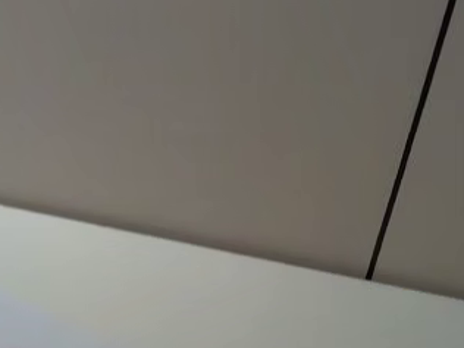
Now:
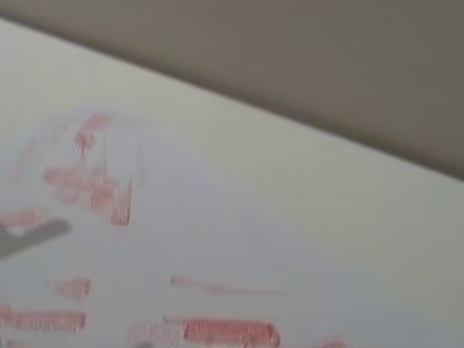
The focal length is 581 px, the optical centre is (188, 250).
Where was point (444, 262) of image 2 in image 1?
[99, 287]
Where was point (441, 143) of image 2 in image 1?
[109, 206]
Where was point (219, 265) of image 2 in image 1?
out of view
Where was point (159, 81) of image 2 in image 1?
out of view
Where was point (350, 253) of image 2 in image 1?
[28, 293]
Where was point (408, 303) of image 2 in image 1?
[66, 319]
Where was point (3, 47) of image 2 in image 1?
out of view
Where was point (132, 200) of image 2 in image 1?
out of view
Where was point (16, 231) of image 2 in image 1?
out of view
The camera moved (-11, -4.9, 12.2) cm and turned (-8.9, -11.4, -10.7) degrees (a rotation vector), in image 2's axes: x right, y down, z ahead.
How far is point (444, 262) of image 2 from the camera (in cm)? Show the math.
In image 1: (99, 287)
Lens distortion: small
Without the rotation = (99, 287) rotated by (8.9, 11.4, 10.7) degrees = (218, 191)
Disparity in x = 218 - 444 = -226 px
Pixels from centre = 218 - 188 = 30 px
Depth = (focal length * move right - pixels from centre * move ahead) / disparity = (581 * (-11) - 30 * 12.2) / (-226) = (-6391 - 366) / (-226) = -6757 / (-226) = 29.9 cm
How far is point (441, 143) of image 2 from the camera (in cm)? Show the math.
In image 1: (109, 206)
Lens distortion: small
Without the rotation = (109, 206) rotated by (8.9, 11.4, 10.7) degrees = (242, 111)
Disparity in x = 242 - 441 = -199 px
Pixels from centre = 242 - 188 = 54 px
Depth = (focal length * move right - pixels from centre * move ahead) / disparity = (581 * (-11) - 54 * 12.2) / (-199) = (-6391 - 658.8) / (-199) = -7049.8 / (-199) = 35.4 cm
